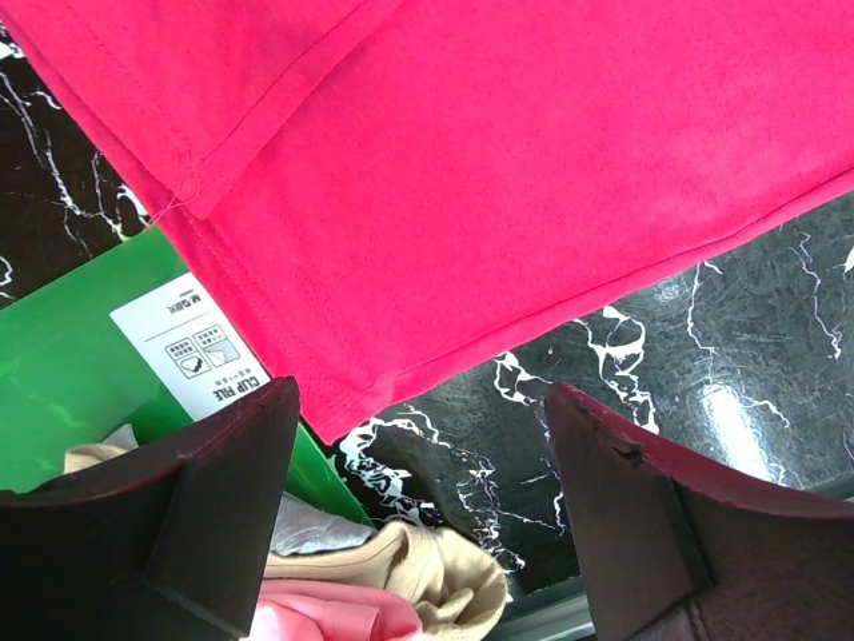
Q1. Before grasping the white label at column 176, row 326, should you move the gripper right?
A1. no

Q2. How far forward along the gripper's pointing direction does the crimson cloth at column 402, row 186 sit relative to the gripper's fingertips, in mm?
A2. 103 mm

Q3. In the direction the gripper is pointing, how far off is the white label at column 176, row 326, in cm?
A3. 6.9 cm

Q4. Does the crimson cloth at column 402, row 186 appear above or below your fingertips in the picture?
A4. above

